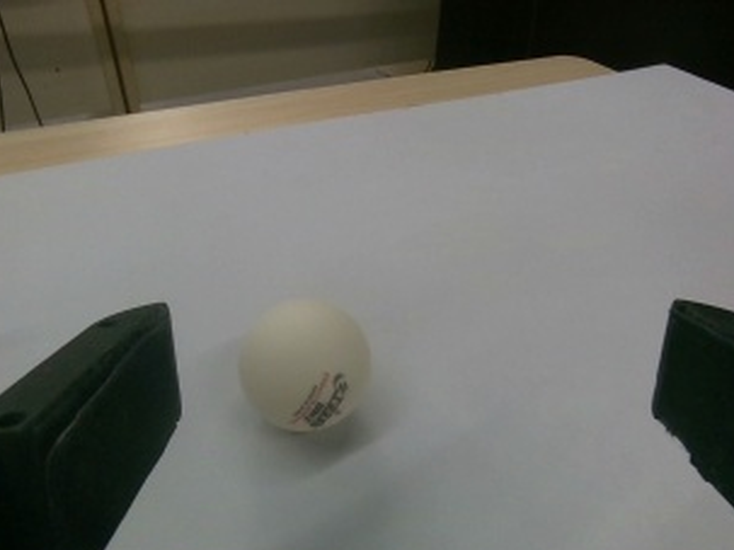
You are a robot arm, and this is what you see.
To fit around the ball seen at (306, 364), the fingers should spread 1.5 in.
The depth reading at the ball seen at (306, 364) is 5.7 in.
